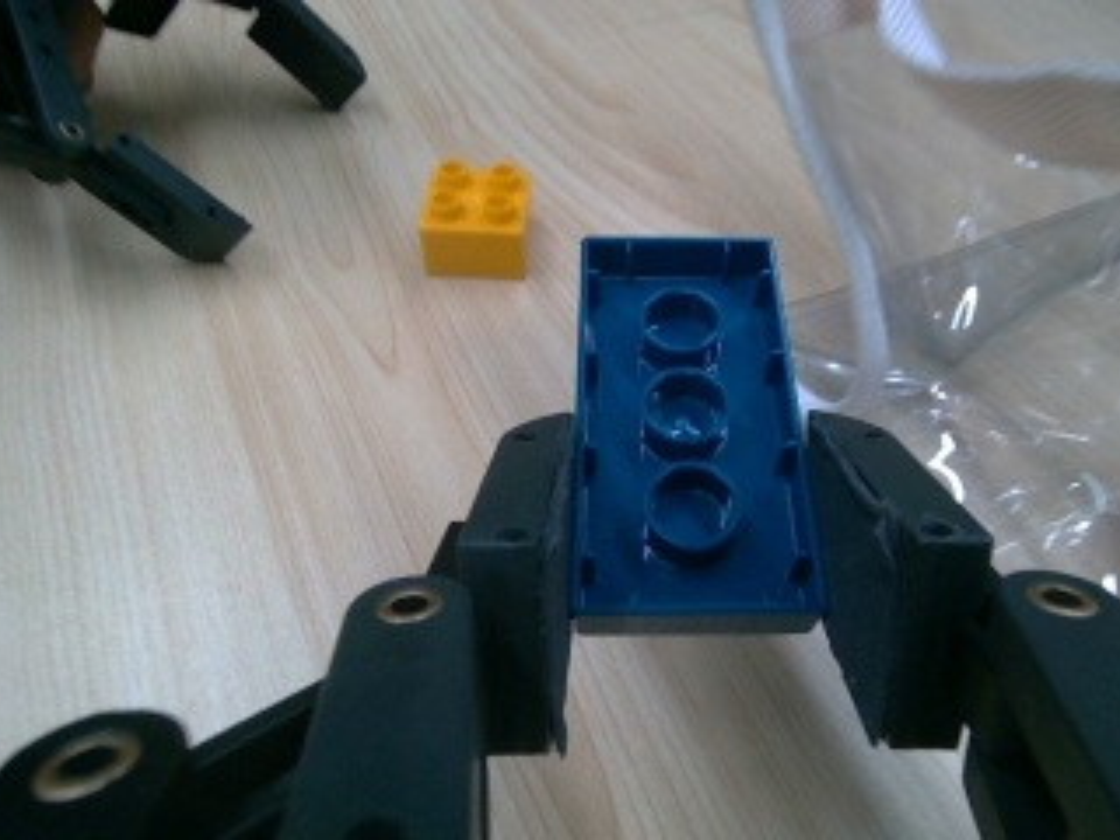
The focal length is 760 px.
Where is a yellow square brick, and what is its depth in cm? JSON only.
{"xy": [477, 201], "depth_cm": 23.7}
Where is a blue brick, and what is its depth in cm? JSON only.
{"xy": [694, 523], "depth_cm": 9.3}
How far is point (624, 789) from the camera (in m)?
0.152
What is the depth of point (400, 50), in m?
0.331
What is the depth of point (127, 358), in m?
0.212
